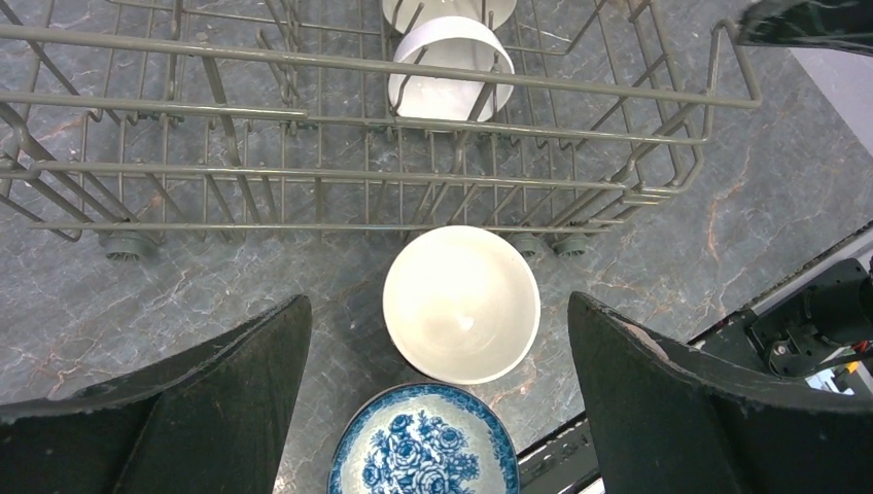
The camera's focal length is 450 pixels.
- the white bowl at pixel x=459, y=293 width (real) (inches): 4.5
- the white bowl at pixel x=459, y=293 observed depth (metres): 0.364
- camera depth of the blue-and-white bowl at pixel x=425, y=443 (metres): 0.318
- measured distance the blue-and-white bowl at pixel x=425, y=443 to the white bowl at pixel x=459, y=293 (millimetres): 115
